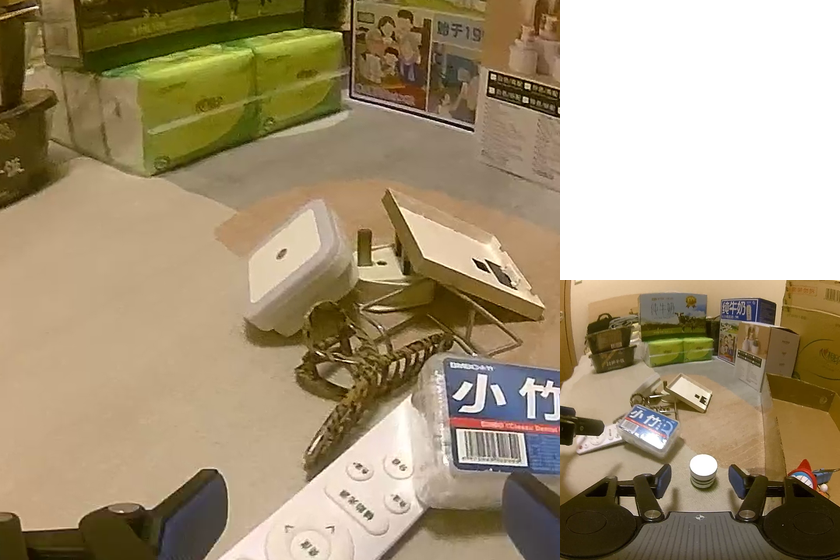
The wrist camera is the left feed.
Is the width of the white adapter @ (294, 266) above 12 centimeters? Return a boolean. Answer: false
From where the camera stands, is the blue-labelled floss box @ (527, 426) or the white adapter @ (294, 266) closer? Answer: the blue-labelled floss box
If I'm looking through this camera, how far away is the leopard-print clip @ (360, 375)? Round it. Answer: around 26 centimeters
